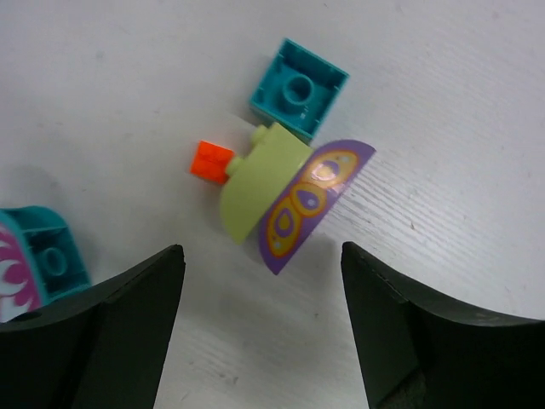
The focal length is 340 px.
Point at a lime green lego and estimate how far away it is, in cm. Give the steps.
Pixel: (260, 176)
Edge pixels: (222, 219), (290, 133)
Size in the image = √((290 - 222)² + (219 - 133)²) = 110 px
Real size ≈ 4.3 cm
Depth = focal length · real size / size in the image = 340 · 4.3 / 110 = 13.3 cm
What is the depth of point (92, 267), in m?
0.164
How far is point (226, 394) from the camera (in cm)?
16.6
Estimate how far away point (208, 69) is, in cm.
16.2
